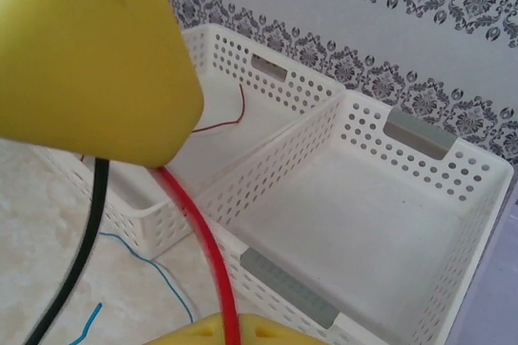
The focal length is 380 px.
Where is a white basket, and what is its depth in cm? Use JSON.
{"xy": [375, 226], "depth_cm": 42.3}
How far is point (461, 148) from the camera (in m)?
0.419
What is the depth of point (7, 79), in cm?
3.5
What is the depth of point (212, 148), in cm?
49.2
